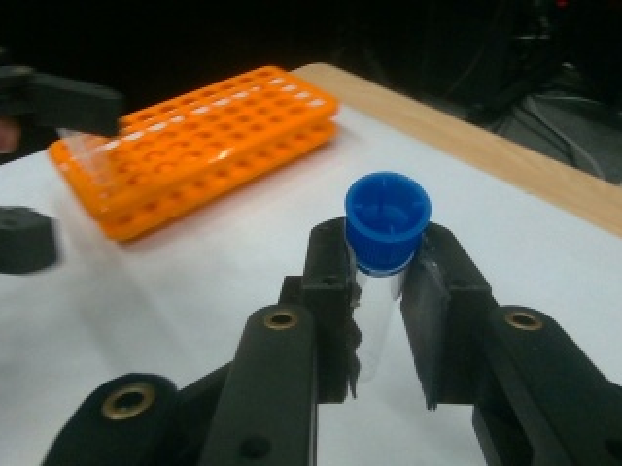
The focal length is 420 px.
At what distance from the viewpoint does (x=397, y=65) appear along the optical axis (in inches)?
59.88

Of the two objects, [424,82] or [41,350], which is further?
[424,82]

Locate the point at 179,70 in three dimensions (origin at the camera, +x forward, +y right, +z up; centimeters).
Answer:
(105.4, -32.1, 39.9)

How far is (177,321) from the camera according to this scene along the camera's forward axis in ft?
0.968

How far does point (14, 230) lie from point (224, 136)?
0.820ft

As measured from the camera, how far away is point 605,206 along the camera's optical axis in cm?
37.6

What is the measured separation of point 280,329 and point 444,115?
1.630 feet

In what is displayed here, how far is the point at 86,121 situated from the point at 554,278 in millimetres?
316

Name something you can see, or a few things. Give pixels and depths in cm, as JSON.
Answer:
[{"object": "blue-capped tube", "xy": [383, 255], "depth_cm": 8.1}]

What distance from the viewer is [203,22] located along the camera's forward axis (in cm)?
105.1

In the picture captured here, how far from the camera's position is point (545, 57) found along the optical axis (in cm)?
167.9

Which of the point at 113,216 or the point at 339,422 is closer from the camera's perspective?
the point at 339,422

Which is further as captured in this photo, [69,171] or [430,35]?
[430,35]

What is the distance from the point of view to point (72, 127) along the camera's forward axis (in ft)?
0.740

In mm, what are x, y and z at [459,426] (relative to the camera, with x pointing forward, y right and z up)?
(230, 83, -108)

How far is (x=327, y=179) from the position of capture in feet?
1.307

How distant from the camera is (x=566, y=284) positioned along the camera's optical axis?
292mm

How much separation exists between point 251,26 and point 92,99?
1.107 meters
